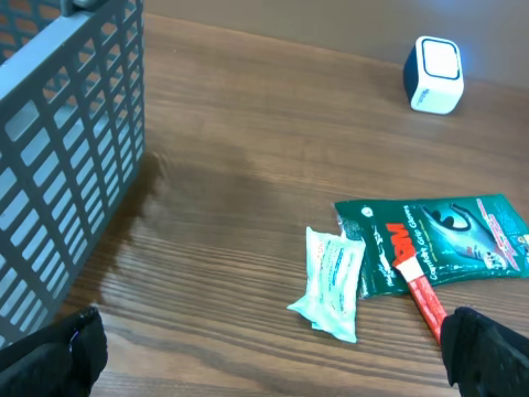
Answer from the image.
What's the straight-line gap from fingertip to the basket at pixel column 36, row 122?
Around 21.8 cm to the basket at pixel column 36, row 122.
